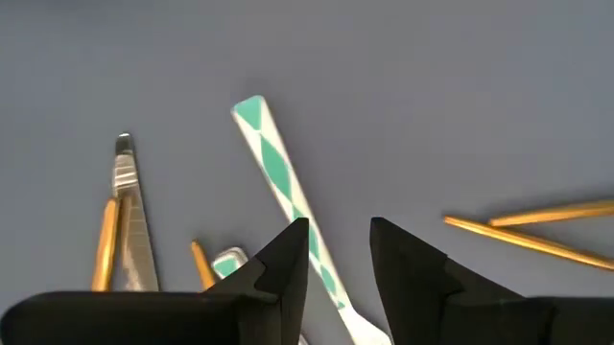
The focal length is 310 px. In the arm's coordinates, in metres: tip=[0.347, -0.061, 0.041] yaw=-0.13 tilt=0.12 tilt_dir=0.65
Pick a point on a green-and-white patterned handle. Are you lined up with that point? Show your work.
Green-and-white patterned handle: pixel (278, 182)
Going straight down, the gripper lands at: (320, 186)
Offset right in the picture ~ -0.021 m
Offset up in the picture ~ 0.002 m
Picture right, in the arm's axes = (cos(yaw), sin(yaw)) = (cos(-0.13), sin(-0.13)) = (0.992, -0.130)
Picture up, in the arm's axes = (-sin(yaw), cos(yaw)) = (0.130, 0.992)
Move = offset right * picture right + offset up * picture up = -0.021 * (0.992, -0.130) + 0.002 * (0.130, 0.992) = (-0.021, 0.005) m
Target = tip + move = (0.347, -0.061) + (-0.021, 0.005) = (0.326, -0.056) m
Length of the move = sqrt((-0.021)**2 + 0.005**2) = 0.022 m
Lined up (within 0.02 m)? 0.022 >= 0.02, so no
